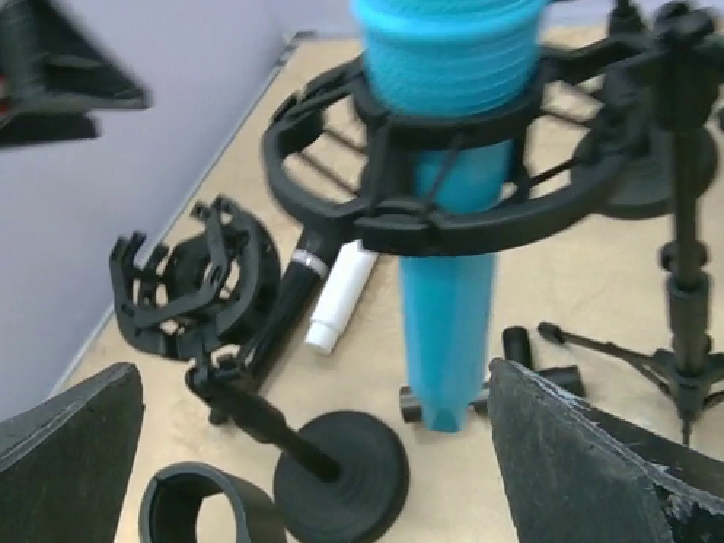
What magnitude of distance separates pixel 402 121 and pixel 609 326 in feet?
1.208

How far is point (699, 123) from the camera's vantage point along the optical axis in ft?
0.679

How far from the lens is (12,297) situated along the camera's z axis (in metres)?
0.676

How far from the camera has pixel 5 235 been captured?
659 millimetres

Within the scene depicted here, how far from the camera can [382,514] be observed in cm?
44.2

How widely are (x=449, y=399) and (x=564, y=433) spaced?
6.04 inches

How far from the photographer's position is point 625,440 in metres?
0.096

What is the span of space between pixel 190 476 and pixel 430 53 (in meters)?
0.184

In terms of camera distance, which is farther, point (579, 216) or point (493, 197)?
point (493, 197)

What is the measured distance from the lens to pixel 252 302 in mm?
342

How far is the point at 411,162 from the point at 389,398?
1.207 ft

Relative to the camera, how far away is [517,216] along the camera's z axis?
148mm

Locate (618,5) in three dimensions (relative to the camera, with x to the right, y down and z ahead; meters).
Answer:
(0.163, -0.170, 0.423)

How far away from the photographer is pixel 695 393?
1.184ft

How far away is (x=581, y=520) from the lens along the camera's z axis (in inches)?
3.87

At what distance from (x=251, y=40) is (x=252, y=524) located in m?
0.796

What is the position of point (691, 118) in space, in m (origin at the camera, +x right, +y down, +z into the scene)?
(0.102, -0.048, 0.206)

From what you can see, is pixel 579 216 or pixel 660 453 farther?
pixel 579 216

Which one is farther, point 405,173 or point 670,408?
point 670,408

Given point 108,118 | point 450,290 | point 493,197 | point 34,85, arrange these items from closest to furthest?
point 493,197 → point 450,290 → point 34,85 → point 108,118

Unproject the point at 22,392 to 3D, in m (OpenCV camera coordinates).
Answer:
(-0.397, 0.141, 0.703)

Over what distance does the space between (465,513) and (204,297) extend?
0.783ft

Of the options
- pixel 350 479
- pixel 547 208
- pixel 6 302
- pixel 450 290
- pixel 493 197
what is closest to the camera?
pixel 547 208
